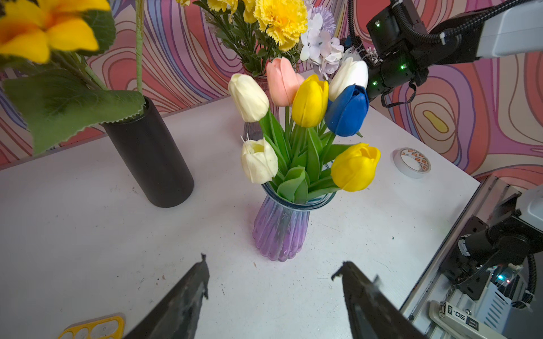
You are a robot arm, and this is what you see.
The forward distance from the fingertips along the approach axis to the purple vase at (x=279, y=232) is 0.16 metres.
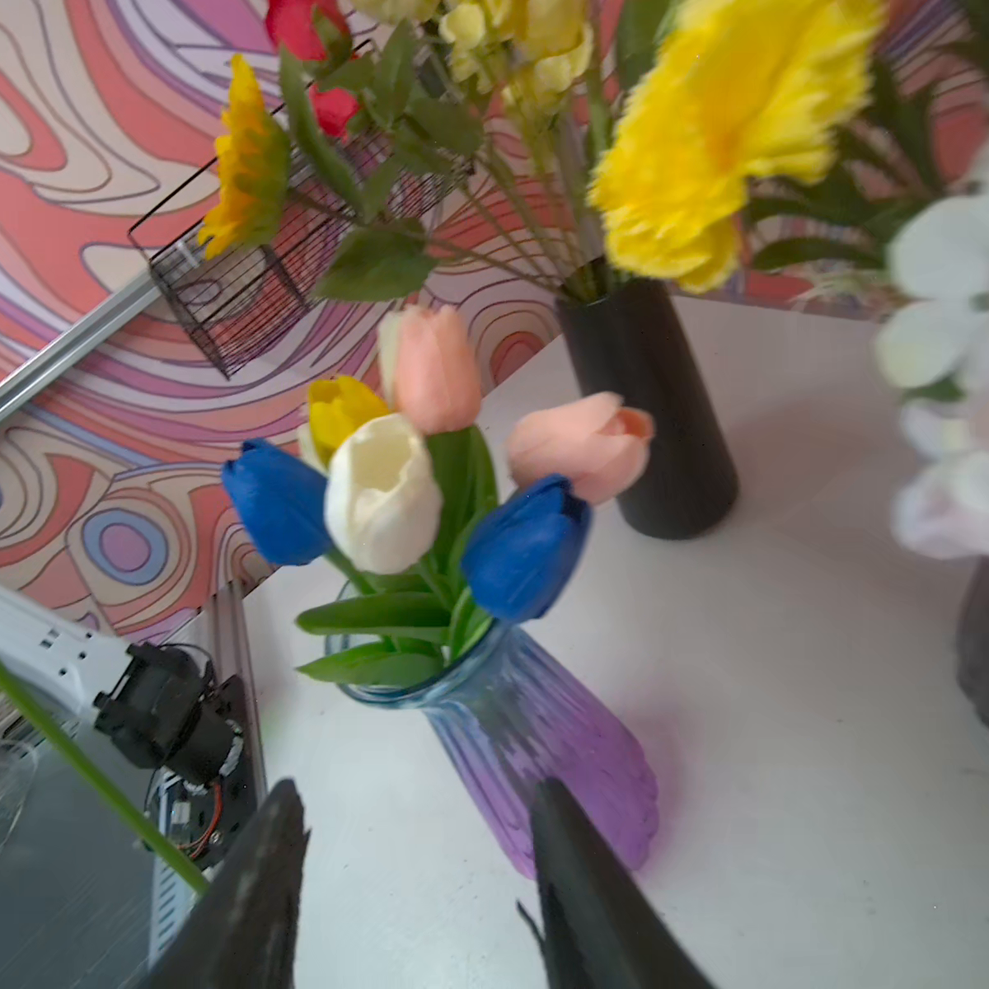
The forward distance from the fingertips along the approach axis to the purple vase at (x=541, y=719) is 0.14 metres.
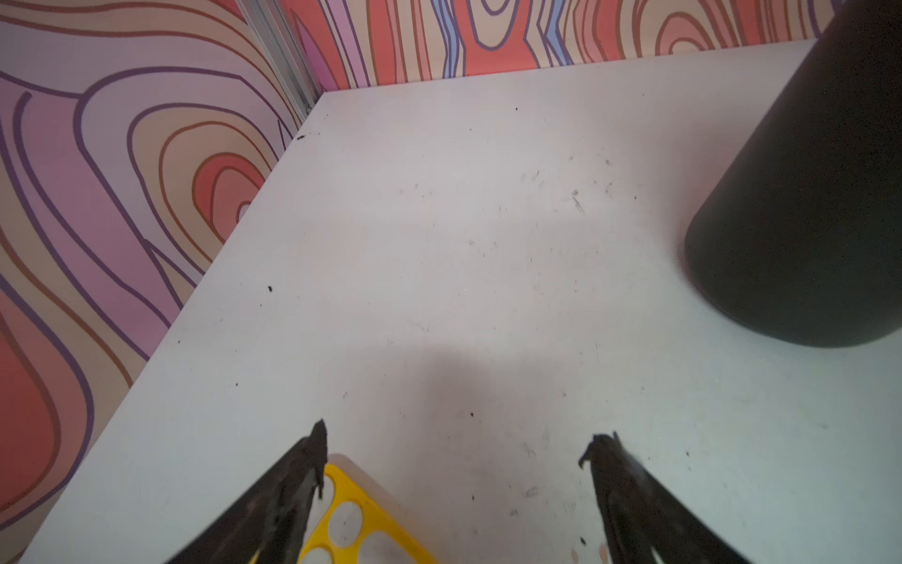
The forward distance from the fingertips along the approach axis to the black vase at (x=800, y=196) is 0.06 metres.
